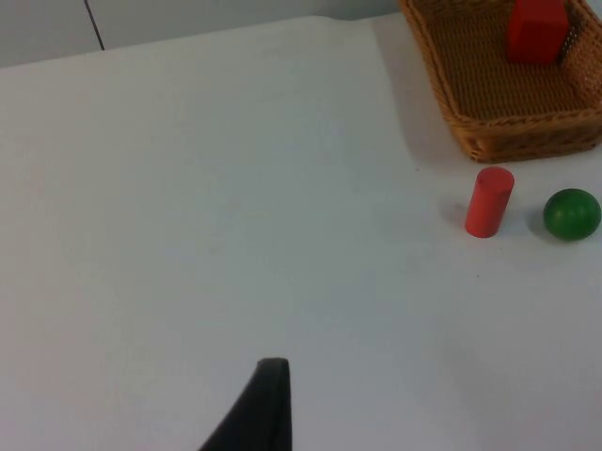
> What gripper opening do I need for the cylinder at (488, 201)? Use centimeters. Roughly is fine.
3 centimetres
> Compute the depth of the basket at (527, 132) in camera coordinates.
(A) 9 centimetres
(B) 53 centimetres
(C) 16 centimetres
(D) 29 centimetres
(B)
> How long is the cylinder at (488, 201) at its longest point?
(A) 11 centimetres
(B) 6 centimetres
(B)
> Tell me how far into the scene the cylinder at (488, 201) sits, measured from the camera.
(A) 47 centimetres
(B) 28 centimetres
(A)
